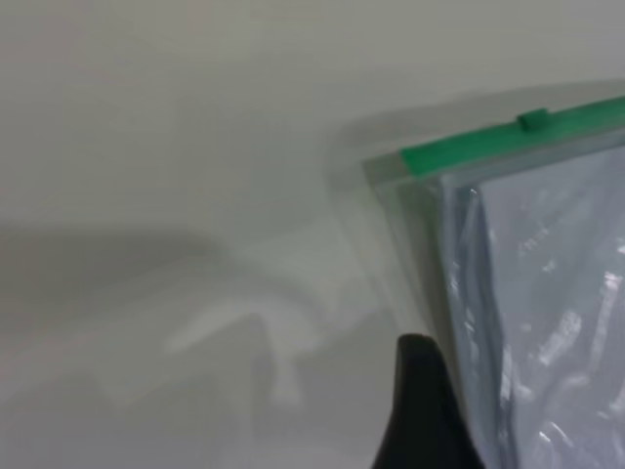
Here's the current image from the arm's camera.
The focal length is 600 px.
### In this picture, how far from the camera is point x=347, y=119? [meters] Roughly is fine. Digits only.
0.21

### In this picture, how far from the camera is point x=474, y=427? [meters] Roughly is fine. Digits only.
0.22

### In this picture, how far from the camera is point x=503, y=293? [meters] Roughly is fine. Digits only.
0.22

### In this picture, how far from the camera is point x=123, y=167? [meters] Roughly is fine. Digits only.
0.18

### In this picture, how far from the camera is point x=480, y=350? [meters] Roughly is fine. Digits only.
0.22

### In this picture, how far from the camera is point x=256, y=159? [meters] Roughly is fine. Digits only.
0.20

